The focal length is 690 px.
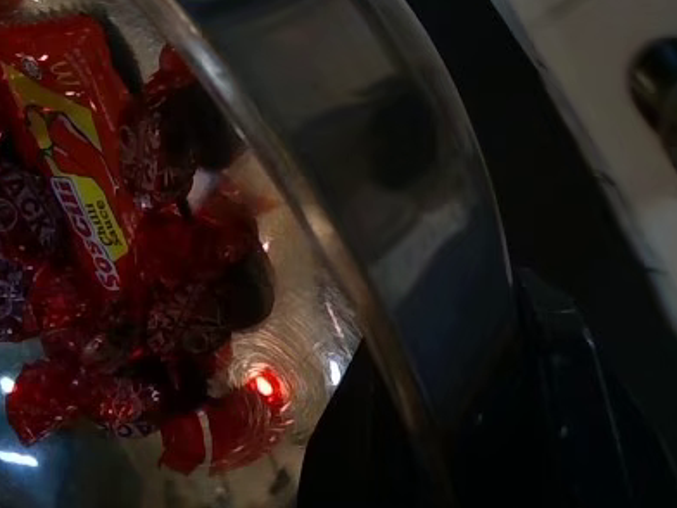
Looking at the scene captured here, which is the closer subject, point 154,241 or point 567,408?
point 567,408

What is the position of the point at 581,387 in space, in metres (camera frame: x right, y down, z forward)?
(0.025, 0.014, 0.069)

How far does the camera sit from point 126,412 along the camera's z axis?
0.570 feet

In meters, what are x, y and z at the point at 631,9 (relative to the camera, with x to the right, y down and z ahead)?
(0.252, -0.211, 0.564)

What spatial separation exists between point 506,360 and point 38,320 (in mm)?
135

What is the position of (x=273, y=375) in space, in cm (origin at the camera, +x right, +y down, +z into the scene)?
(-1.5, 2.9, 17.1)

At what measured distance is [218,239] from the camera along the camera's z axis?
15.5 cm

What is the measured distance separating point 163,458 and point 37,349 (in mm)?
48

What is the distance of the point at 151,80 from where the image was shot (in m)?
0.144

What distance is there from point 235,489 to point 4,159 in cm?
9.8

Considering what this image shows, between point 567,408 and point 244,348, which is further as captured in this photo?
point 244,348

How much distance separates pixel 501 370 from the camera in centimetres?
7.5

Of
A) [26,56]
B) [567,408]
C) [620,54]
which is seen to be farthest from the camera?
[620,54]

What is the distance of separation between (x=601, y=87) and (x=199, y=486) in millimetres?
532

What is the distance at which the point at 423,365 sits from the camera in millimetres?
66

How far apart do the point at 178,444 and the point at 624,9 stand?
0.547 m

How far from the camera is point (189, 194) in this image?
154 mm

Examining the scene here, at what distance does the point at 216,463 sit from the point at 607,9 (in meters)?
0.541

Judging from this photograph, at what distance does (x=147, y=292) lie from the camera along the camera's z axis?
163 mm

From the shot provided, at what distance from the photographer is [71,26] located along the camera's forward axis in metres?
0.146

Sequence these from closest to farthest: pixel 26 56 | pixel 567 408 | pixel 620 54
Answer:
pixel 567 408 < pixel 26 56 < pixel 620 54

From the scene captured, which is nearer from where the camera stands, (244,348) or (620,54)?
(244,348)

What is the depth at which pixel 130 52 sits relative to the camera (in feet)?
0.472
